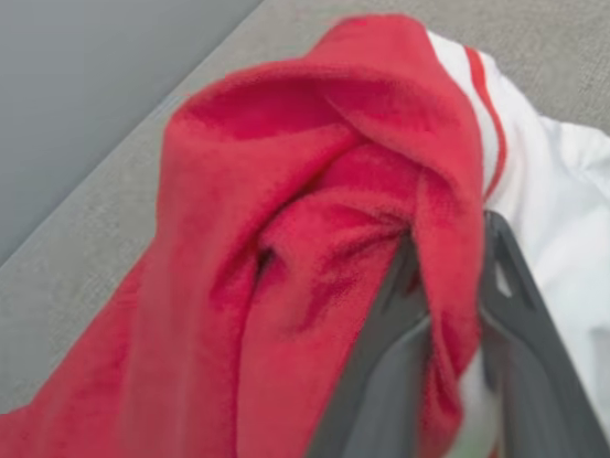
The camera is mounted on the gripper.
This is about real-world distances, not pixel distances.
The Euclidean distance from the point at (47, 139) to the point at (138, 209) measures 0.177 metres.
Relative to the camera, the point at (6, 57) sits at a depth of 0.415 metres.
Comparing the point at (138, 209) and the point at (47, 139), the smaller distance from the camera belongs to the point at (138, 209).
